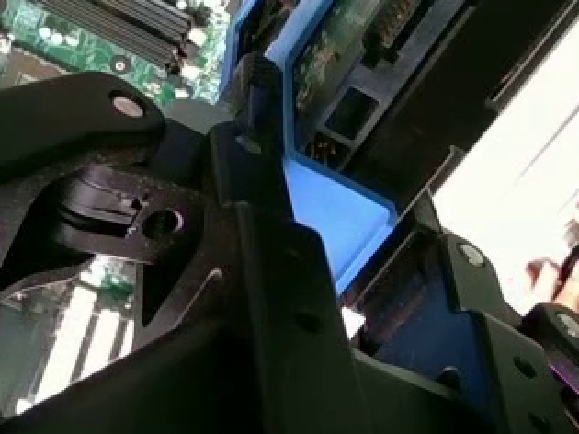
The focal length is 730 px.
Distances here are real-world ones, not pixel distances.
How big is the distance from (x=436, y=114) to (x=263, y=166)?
38 mm

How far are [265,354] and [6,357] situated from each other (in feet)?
1.278

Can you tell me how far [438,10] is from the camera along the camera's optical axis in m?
0.125

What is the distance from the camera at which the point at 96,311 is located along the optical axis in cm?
49.5

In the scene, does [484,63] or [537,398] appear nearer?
[537,398]

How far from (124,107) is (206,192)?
18 mm

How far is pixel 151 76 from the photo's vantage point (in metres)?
0.416

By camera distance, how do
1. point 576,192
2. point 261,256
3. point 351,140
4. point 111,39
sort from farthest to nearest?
1. point 576,192
2. point 111,39
3. point 351,140
4. point 261,256

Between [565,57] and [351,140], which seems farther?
[565,57]

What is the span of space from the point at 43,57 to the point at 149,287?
33.5 centimetres

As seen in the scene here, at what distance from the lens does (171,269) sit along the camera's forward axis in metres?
0.114

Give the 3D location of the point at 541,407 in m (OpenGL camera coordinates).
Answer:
(0.031, -0.024, -0.092)

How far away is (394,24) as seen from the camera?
5.09 inches

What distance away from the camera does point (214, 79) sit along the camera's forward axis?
0.418 m

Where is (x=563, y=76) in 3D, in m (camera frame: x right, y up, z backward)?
(0.165, 0.085, -0.438)

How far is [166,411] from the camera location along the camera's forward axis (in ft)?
0.240

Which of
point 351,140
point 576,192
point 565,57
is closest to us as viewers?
point 351,140

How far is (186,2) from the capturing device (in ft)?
1.260

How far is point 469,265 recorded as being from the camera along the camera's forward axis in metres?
0.128

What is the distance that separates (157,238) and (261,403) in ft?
0.153

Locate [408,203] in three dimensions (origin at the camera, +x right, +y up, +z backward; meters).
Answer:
(0.023, 0.003, -0.140)

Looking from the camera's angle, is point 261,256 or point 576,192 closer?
point 261,256
